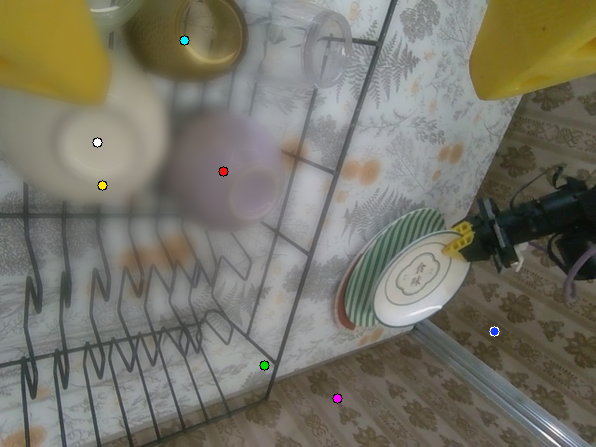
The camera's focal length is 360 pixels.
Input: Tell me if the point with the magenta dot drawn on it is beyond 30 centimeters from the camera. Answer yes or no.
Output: Yes
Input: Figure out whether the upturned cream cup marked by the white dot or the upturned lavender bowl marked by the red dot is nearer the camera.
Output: The upturned cream cup
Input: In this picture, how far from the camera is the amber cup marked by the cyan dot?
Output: 21.1 centimeters
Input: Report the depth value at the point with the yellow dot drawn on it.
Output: 24.0 centimeters
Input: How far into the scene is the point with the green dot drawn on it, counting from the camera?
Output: 59.6 centimeters
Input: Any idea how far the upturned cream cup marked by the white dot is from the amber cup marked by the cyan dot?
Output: 8.3 centimeters
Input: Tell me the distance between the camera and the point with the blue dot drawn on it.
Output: 81.2 centimeters
